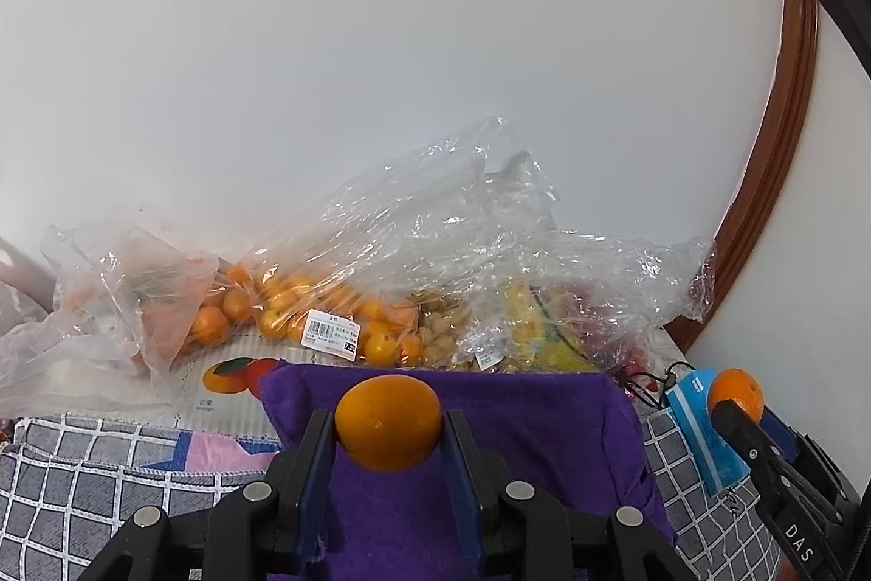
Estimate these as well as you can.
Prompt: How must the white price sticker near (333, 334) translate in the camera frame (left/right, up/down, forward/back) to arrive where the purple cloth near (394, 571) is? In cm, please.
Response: right 5.5 centimeters, then down 16.5 centimeters, then back 12.7 centimeters

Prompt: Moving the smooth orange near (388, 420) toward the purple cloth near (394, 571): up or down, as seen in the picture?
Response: down

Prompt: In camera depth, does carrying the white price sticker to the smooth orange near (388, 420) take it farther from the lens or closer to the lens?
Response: closer

